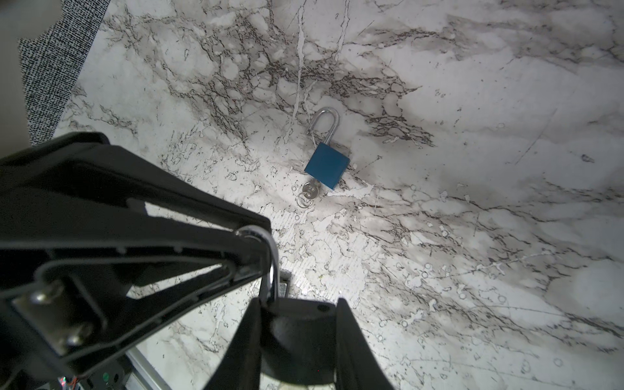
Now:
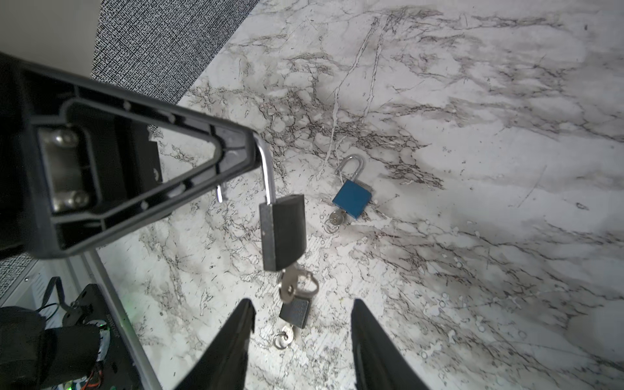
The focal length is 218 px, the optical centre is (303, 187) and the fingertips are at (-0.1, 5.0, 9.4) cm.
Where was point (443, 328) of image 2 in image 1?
[424, 297]
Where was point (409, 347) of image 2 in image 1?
[391, 317]
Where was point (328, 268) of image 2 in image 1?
[305, 246]
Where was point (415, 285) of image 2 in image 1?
[397, 257]
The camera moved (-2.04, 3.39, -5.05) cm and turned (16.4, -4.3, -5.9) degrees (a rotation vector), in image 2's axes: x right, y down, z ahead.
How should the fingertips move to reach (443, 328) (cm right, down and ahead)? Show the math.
In image 1: (424, 297)
Lens distortion: small
Without the rotation = (424, 297) rotated by (-16.4, 4.3, 5.9) degrees = (460, 419)
Shift in y = 419 - 328 = 91 px
Pixels from centre = 419 - 187 = 232 px
Depth = (focal length · move down - pixels from centre · move ahead) / shift = (218 · 3.39 - 232 · (-5.05)) / 91 = (739.02 - (-1171.6)) / 91 = 1910.62 / 91 = 21.0 cm
Right of the camera ≈ 13.5 cm
Down from the camera ≈ 12.7 cm
Offset = (right, down, depth) - fingertips = (13.5, 12.7, 21.0) - (-0.1, 5.0, 9.4) = (13.6, 7.7, 11.6) cm
Between the fingers? no
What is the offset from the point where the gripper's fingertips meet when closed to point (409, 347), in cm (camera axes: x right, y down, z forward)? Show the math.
In image 1: (391, 317)
Lens distortion: small
Without the rotation = (391, 317) rotated by (-16.4, 4.3, 5.9) degrees = (416, 444)
Shift in y = 444 - 347 = 97 px
Pixels from centre = 444 - 187 = 257 px
Depth = (focal length · move down - pixels from centre · move ahead) / shift = (218 · 3.39 - 257 · (-5.05)) / 97 = (739.02 - (-1297.85)) / 97 = 2036.87 / 97 = 21.0 cm
Right of the camera ≈ 10.3 cm
Down from the camera ≈ 14.5 cm
Offset = (right, down, depth) - fingertips = (10.3, 14.5, 21.0) - (-0.1, 5.0, 9.4) = (10.4, 9.5, 11.6) cm
Between the fingers? no
